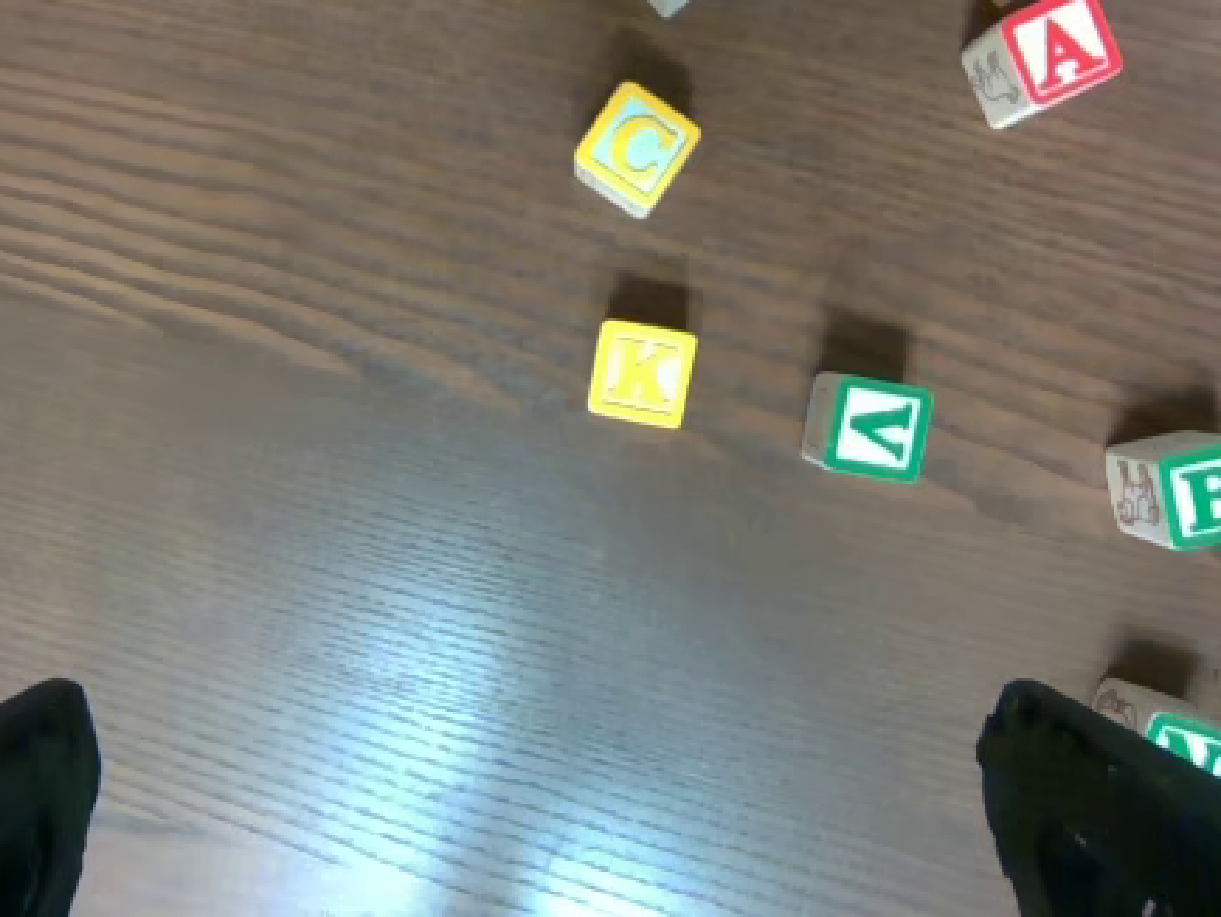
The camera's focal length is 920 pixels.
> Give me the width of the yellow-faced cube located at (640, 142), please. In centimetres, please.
3.0 centimetres.
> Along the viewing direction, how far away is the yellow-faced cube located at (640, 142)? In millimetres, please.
283 millimetres.
